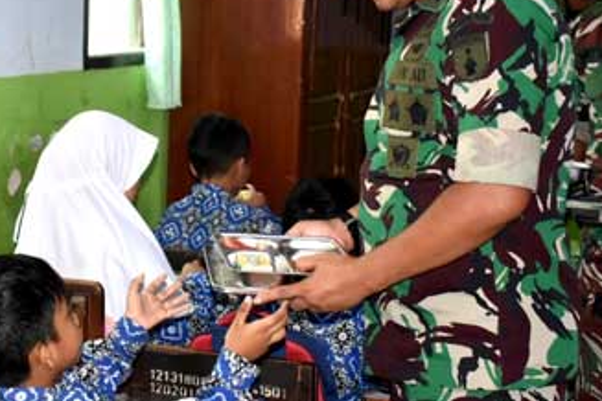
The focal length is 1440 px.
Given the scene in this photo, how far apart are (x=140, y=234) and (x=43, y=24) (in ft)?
3.83

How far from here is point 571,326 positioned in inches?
90.1

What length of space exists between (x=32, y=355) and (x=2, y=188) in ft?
8.57

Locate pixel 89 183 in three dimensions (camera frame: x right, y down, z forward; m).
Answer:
(-0.65, -0.05, 4.44)

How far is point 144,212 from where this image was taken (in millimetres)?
6081

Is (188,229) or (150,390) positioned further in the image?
(188,229)

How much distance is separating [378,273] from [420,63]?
33 cm

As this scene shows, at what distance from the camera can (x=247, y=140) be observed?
15.8ft

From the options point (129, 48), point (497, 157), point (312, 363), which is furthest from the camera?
point (129, 48)

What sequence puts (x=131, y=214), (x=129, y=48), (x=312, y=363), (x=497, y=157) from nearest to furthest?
(x=497, y=157) < (x=312, y=363) < (x=131, y=214) < (x=129, y=48)

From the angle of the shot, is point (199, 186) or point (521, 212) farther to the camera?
point (199, 186)

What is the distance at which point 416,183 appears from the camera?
7.40 feet

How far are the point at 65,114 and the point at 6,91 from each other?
448 mm

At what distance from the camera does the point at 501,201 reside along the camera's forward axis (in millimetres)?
2129

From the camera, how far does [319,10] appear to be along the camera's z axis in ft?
20.7

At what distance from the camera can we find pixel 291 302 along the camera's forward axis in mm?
2351

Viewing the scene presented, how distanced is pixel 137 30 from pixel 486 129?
417 centimetres

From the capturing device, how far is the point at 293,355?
10.3ft

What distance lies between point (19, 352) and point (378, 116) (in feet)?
2.37

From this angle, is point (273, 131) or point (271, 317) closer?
point (271, 317)

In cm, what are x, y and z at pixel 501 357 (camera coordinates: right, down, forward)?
(30, 24, 223)

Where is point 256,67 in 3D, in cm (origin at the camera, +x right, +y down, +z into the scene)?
(-19, -58, 623)

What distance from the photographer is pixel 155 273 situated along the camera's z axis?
14.4ft
